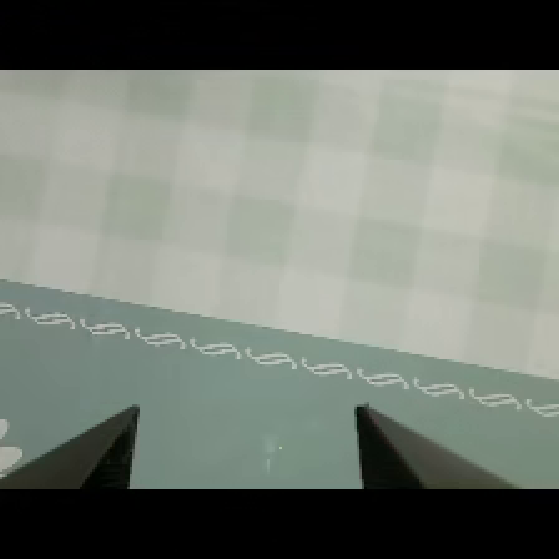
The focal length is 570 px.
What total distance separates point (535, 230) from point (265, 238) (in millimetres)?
169

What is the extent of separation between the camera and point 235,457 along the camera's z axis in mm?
354

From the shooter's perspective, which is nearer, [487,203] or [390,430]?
[390,430]

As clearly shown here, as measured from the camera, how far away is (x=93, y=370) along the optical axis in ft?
1.176

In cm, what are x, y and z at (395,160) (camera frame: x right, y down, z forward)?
(9.7, -9.5, 36.3)

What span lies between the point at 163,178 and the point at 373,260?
142 mm

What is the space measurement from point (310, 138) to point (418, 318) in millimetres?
132

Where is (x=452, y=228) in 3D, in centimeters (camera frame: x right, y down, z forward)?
(13.2, -5.2, 36.1)

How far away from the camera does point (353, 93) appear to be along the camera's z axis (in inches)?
14.22

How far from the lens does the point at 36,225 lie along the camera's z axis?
1.178 feet

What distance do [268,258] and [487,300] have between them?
5.51 inches

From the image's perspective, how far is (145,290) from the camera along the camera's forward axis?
14.20 inches

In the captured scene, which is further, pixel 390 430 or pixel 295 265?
pixel 295 265

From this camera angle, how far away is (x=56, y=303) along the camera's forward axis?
361 mm

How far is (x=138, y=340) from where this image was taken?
35.9 cm

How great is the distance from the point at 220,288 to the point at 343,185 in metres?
0.101

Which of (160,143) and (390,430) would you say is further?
(160,143)

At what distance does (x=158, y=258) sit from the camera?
36.3cm

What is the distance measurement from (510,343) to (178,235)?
218mm

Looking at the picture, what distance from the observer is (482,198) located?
360mm

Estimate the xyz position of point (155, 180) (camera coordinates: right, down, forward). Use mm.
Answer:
(-55, -82, 362)
